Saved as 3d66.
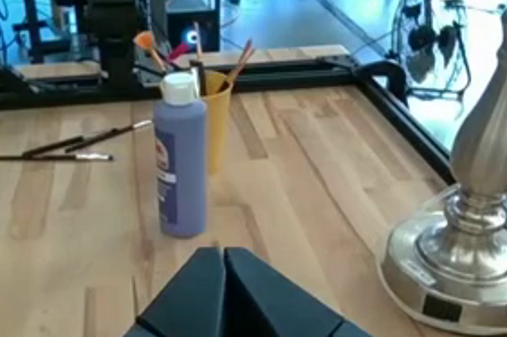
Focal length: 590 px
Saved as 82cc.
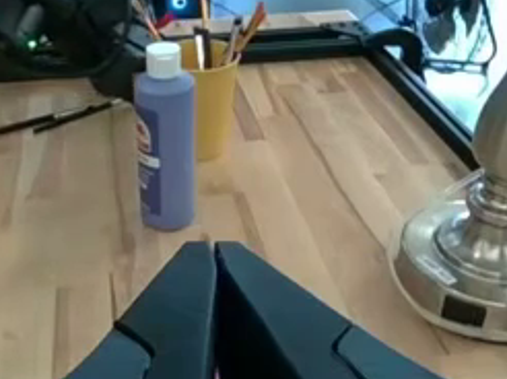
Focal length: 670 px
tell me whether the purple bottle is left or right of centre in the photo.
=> Left
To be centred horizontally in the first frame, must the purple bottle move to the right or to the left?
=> Right
